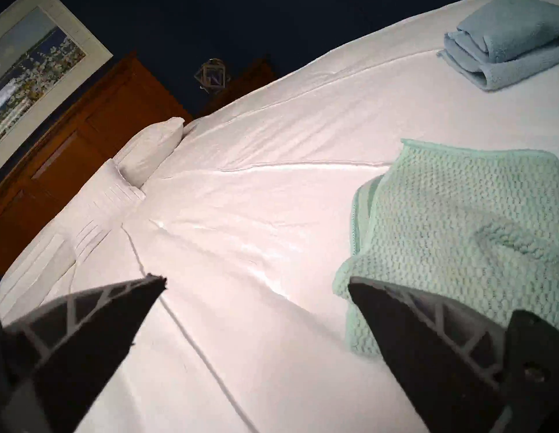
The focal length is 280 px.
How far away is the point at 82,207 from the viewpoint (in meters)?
0.987

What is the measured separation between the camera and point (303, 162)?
35.9cm

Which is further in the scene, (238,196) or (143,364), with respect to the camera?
(238,196)

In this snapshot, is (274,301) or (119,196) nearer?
(274,301)

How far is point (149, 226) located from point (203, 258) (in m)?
0.348

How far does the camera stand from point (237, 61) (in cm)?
189.5

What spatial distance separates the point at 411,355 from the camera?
0.080 meters

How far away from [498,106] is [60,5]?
2289mm

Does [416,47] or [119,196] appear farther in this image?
[119,196]

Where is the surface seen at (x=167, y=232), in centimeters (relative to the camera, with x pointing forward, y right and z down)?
(52.5, -21.4, 3.2)

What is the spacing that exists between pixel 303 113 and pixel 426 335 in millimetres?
449

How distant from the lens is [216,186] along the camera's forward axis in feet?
1.671

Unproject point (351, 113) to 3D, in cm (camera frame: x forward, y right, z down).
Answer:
(36.7, 9.6, -13.5)

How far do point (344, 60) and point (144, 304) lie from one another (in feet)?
1.991

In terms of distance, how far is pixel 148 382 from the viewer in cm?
25.9

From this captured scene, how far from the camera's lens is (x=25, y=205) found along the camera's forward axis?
4.577ft

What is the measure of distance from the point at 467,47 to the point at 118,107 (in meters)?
1.879

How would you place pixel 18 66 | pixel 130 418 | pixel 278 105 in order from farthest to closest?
pixel 18 66 → pixel 278 105 → pixel 130 418

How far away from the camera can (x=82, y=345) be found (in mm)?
62

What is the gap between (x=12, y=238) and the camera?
4.440ft

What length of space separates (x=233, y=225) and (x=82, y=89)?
1.830m

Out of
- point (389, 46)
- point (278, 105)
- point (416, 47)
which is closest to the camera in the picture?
point (416, 47)

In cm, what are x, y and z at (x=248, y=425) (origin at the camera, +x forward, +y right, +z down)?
(17.5, -1.9, 14.0)
